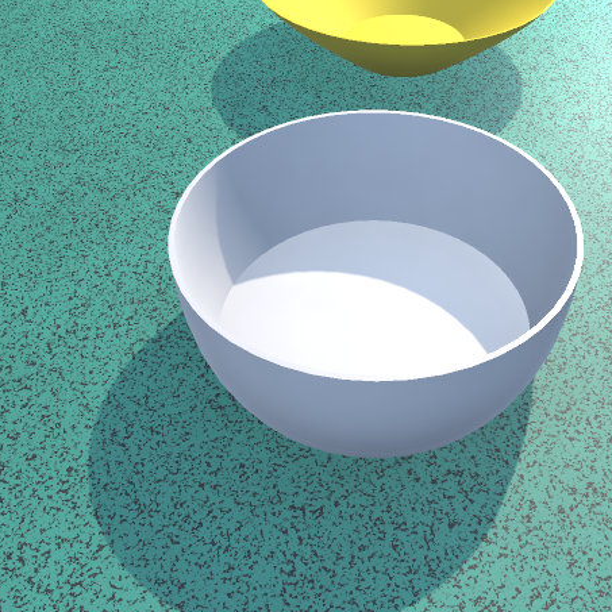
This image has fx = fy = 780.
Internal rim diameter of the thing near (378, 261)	5.5 inches
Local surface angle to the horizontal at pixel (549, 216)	87°
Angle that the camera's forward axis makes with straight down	44°
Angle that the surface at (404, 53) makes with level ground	47°
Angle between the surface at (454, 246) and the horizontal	1°
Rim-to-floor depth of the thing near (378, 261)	2.0 inches
